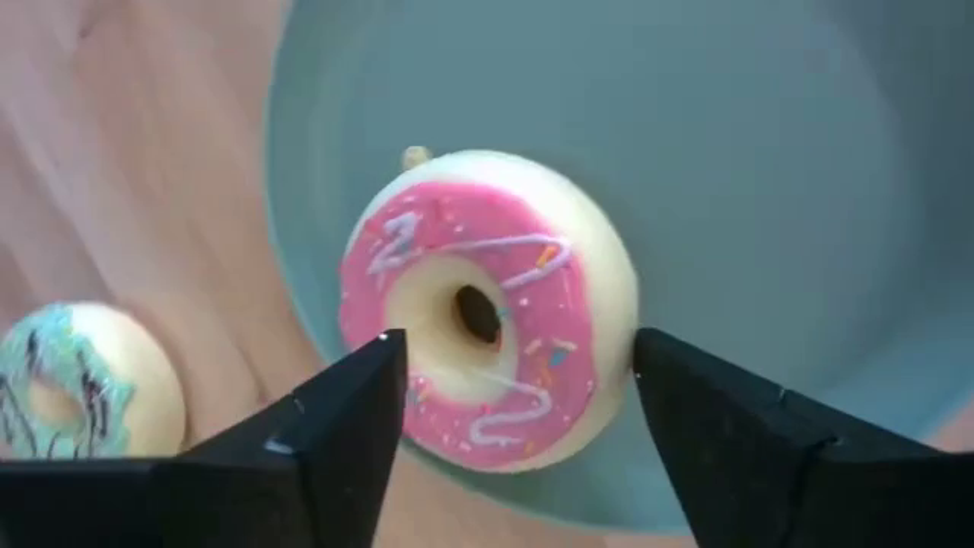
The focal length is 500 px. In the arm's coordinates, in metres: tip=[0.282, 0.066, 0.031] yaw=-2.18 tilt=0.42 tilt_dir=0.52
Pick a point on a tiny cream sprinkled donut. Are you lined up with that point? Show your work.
Tiny cream sprinkled donut: pixel (481, 236)
Spot straight below the gripper: (532, 359)
Error right in the image: about -0.010 m
Error up in the image: about 0.027 m
Image right, in the arm's axes = (cos(yaw), sin(yaw)) = (cos(-2.18), sin(-2.18)) = (-0.572, -0.820)
Image up, in the arm's axes = (-sin(yaw), cos(yaw)) = (0.820, -0.572)
Move = error right * image right + error up * image up = -0.010 * (-0.572, -0.820) + 0.027 * (0.820, -0.572) = (0.028, -0.007) m
New position = tip + move = (0.282, 0.066) + (0.028, -0.007) = (0.310, 0.059) m
Length of the move = sqrt(0.028^2 + (-0.007)^2) = 0.029 m
Lined up (within 0.02 m)? 0.029 >= 0.02, so no
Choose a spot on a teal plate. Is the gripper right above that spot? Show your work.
Teal plate: pixel (755, 122)
Spot straight below the gripper: (532, 359)
Error right in the image: about 0.042 m
Error up in the image: about 0.053 m
Image right, in the arm's axes = (cos(yaw), sin(yaw)) = (cos(-2.18), sin(-2.18)) = (-0.572, -0.820)
Image up, in the arm's axes = (-sin(yaw), cos(yaw)) = (0.820, -0.572)
Move = error right * image right + error up * image up = 0.042 * (-0.572, -0.820) + 0.053 * (0.820, -0.572) = (0.019, -0.065) m
New position = tip + move = (0.282, 0.066) + (0.019, -0.065) = (0.301, 0.001) m
Length of the move = sqrt(0.019^2 + (-0.065)^2) = 0.068 m
Lined up (within 0.02 m)? 0.068 >= 0.02, so no
